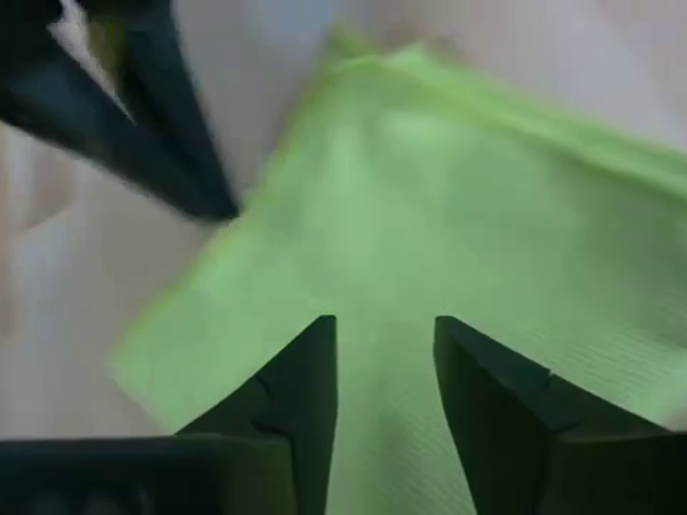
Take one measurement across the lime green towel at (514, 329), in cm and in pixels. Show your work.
True span ≈ 15.3 cm
Opposite edges: (255, 195), (673, 411)
Span in the image = sqrt((673 - 255)^2 + (411 - 195)^2) = 471 px
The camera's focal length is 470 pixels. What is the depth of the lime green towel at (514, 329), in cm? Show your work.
Distance from the camera = focal length * true span / span in the image = 470 * 15.3 / 471 = 15.3 cm
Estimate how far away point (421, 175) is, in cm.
16.3
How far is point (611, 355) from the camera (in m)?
0.131
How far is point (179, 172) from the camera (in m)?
0.122
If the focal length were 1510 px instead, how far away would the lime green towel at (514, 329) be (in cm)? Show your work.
Distance from the camera = focal length * true span / span in the image = 1510 * 15.3 / 471 = 49.1 cm
